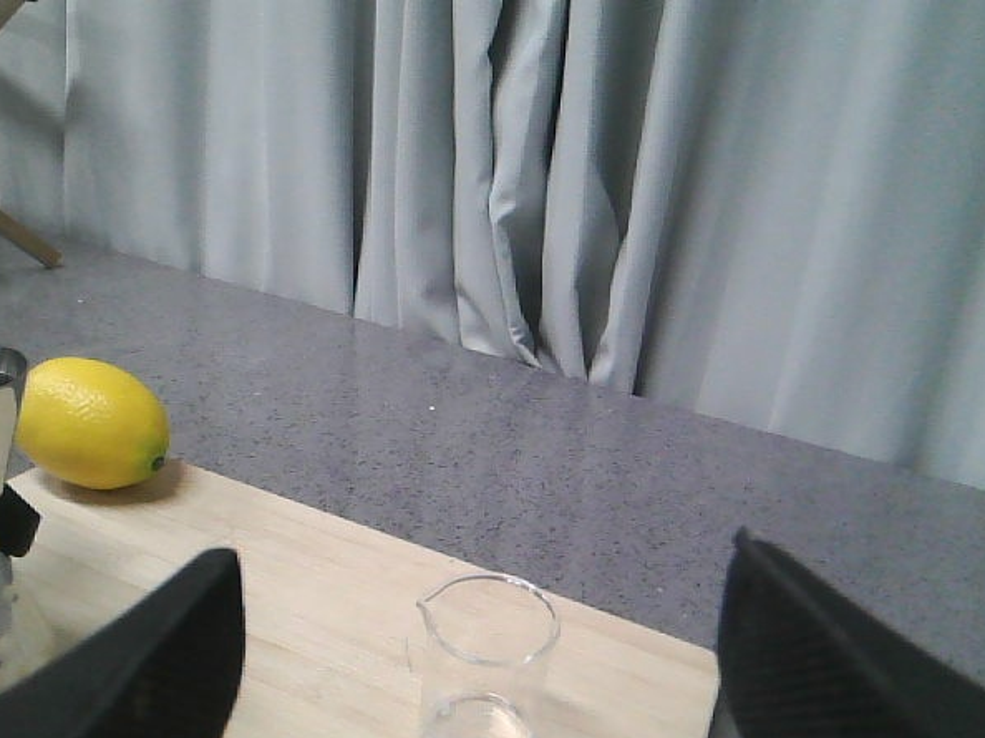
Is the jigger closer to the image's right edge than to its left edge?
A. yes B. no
B. no

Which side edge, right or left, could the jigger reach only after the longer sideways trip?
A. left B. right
B. right

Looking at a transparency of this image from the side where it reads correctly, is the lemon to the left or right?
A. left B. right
A. left

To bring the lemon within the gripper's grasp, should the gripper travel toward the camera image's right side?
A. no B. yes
A. no

